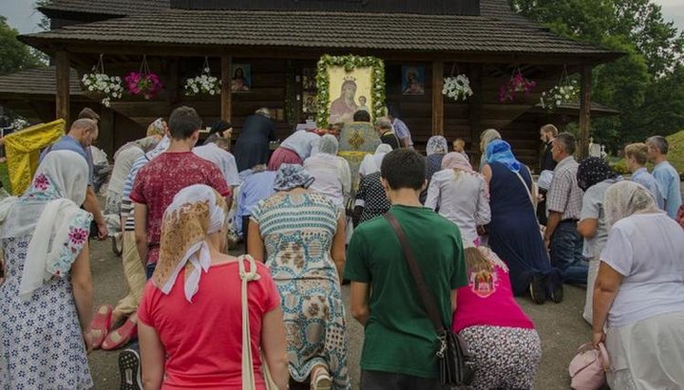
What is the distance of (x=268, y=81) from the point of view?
15.4 meters

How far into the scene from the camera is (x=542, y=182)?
900 centimetres

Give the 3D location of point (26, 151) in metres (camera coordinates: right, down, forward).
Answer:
(-3.56, -0.49, 7.07)

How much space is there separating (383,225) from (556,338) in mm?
3708

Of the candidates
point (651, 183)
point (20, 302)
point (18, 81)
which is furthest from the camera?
point (18, 81)

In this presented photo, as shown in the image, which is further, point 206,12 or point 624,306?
point 206,12

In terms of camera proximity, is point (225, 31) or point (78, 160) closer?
point (78, 160)

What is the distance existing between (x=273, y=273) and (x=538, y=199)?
5.65 m

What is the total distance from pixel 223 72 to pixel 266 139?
3.82m

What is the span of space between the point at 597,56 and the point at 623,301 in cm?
1074

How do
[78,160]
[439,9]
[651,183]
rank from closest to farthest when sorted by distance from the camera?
[78,160]
[651,183]
[439,9]

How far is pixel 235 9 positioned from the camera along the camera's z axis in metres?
15.9

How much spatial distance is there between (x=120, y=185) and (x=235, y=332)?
6444 millimetres

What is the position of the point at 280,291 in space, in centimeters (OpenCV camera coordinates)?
(-41, 64, 417)

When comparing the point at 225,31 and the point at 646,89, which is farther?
the point at 646,89

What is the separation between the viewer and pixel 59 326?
12.5 feet

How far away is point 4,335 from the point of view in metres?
3.80

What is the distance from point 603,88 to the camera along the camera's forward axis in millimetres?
48625

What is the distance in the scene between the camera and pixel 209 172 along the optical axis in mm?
4785

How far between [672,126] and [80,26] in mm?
56038

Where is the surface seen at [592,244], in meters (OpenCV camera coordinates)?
(2.56, 0.51, 6.42)

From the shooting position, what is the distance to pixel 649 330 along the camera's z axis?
4.18 metres

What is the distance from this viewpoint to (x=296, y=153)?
7.52 meters
